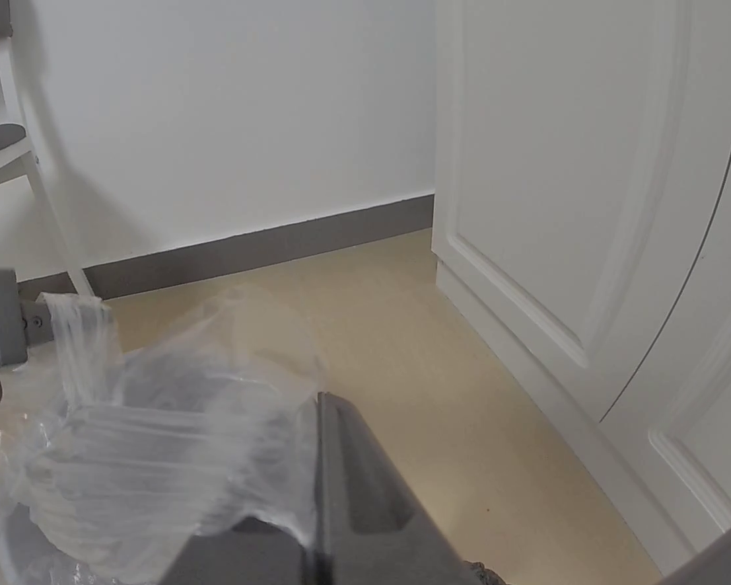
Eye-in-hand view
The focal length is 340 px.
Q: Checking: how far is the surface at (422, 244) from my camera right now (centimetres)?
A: 81.9 cm
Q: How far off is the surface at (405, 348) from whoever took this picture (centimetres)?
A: 58.0 cm
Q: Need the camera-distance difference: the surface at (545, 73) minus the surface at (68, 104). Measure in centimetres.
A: -12.7 cm
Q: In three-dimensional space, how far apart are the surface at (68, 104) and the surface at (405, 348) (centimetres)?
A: 74.4 cm
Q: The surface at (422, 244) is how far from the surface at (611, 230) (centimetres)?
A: 55.0 cm
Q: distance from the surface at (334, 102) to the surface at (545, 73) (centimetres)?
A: 43.6 cm
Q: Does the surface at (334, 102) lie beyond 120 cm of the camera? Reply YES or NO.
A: NO
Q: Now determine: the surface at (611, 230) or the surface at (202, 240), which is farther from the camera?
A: the surface at (202, 240)
